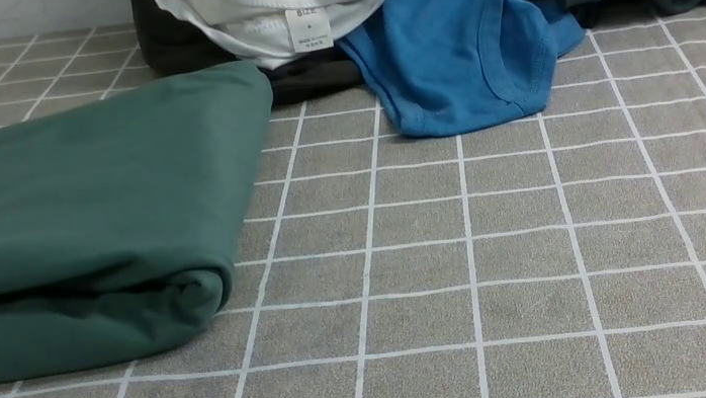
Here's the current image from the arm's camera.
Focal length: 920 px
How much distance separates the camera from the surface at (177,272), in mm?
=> around 386 millimetres
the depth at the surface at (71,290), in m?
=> around 0.395 metres
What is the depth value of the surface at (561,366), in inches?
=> around 13.7 inches
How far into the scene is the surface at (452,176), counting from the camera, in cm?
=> around 49.1 centimetres
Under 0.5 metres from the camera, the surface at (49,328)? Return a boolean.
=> true
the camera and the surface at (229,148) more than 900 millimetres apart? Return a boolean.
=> false
